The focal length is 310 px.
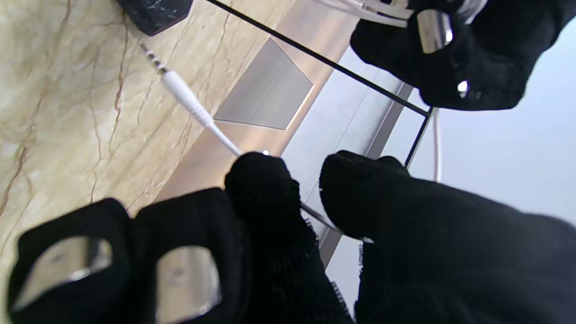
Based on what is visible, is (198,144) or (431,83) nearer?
(431,83)

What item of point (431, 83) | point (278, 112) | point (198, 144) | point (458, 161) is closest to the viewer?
point (431, 83)

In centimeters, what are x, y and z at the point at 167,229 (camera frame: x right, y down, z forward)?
(-2.7, 1.5, 6.9)

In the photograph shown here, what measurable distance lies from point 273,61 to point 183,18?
1.114 feet

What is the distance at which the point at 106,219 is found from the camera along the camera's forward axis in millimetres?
68

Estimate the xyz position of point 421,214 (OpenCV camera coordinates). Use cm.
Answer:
(3.3, 1.3, 7.3)

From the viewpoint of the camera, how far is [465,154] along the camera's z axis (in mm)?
660

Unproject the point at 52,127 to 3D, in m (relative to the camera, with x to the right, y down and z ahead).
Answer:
(-0.183, -0.027, 0.243)

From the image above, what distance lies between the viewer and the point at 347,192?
9.9cm

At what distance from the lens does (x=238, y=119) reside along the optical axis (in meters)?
0.591

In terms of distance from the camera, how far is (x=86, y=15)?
0.722 ft

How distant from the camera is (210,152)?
56.5 cm

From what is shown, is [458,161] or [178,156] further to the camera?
[458,161]

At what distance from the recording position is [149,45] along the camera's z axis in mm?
295

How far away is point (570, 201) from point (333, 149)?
55.4cm

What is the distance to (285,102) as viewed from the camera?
2.026 feet

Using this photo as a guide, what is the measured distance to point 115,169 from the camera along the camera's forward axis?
1.156 ft

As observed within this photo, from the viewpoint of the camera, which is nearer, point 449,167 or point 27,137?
point 27,137

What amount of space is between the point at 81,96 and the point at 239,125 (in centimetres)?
34.5

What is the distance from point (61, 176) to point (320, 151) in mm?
423

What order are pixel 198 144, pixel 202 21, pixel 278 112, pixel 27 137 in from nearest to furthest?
1. pixel 27 137
2. pixel 202 21
3. pixel 198 144
4. pixel 278 112

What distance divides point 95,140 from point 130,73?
0.072 meters

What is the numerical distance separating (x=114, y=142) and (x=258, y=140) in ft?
0.956
